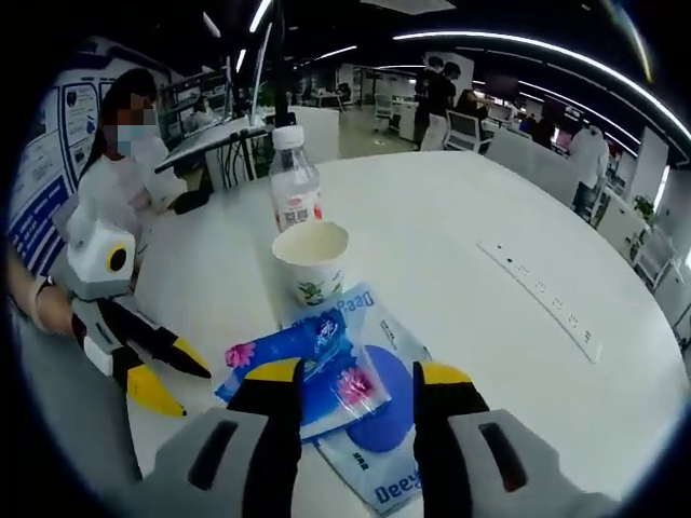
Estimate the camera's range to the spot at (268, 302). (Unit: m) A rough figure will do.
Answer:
0.25 metres
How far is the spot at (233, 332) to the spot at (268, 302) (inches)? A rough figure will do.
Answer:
2 inches
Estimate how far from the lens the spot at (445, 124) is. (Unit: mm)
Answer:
2406 millimetres
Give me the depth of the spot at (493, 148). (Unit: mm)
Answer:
777 millimetres
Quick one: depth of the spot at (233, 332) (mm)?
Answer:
220 millimetres
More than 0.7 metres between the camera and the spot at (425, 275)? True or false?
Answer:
false
